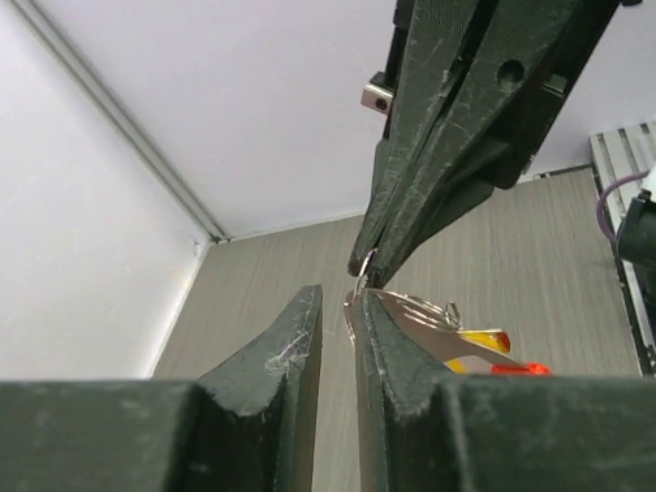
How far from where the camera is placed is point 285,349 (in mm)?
96

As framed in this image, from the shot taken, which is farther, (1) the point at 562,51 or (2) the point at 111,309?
(2) the point at 111,309

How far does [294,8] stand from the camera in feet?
2.285

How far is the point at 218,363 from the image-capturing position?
79.3cm

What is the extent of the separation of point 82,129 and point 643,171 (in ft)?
2.762

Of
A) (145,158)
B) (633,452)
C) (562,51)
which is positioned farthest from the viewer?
(145,158)

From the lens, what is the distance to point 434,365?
0.090 meters

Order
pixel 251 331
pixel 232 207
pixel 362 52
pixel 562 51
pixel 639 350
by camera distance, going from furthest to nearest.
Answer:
1. pixel 232 207
2. pixel 251 331
3. pixel 362 52
4. pixel 639 350
5. pixel 562 51

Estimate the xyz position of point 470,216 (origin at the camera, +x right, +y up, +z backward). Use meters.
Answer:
(0.215, 0.044, -0.763)

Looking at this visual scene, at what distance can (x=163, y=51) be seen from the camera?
78.4cm

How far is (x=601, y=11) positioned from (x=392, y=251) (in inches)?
4.13

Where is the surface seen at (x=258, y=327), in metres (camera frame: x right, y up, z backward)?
(-0.109, -0.128, -0.807)

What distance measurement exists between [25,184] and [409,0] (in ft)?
2.351

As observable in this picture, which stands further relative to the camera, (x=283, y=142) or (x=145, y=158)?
(x=145, y=158)

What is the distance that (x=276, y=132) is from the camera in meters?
0.855

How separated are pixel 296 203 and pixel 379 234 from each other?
0.810 m

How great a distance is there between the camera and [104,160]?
0.857 metres

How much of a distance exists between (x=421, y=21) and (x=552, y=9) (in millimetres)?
39

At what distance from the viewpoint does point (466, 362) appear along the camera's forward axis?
0.168 m

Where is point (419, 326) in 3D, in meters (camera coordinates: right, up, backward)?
(0.030, -0.026, -0.166)

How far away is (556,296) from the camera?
61.2 centimetres

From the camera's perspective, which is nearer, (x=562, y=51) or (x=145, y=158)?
(x=562, y=51)

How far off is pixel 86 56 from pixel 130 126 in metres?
0.128
